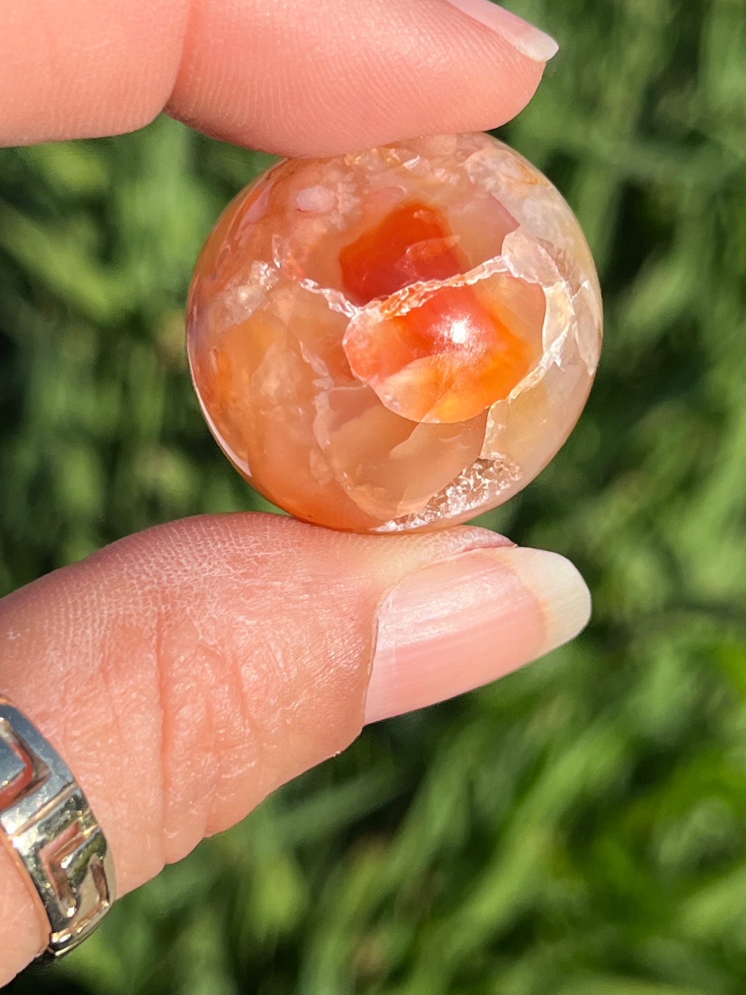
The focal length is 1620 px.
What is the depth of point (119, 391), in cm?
15.9
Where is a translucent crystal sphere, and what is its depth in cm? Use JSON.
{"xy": [396, 331], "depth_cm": 11.2}
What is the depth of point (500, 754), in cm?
14.9
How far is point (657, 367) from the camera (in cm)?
16.2
